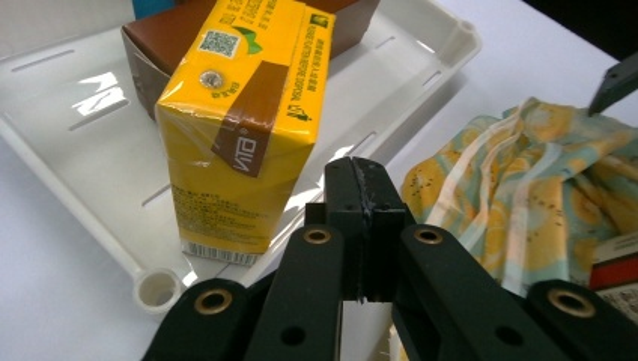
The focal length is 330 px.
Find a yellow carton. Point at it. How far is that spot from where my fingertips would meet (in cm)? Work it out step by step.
Where the fingertips would meet: pixel (348, 199), depth ≈ 11.2 cm
Yellow carton: pixel (238, 109), depth ≈ 8.2 cm
Ahead = object depth − fingertip depth = 8.2 − 11.2 = -3.0 cm
Right of the fingertips ≈ -3.1 cm
Down from the fingertips ≈ -2.5 cm
Total distance = √(ahead² + right² + down²) = √((-3.0)² + (-3.1)² + (-2.5)²) = 5.0 cm
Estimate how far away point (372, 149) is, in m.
0.18
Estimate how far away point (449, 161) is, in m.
0.21
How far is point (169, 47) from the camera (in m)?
0.16
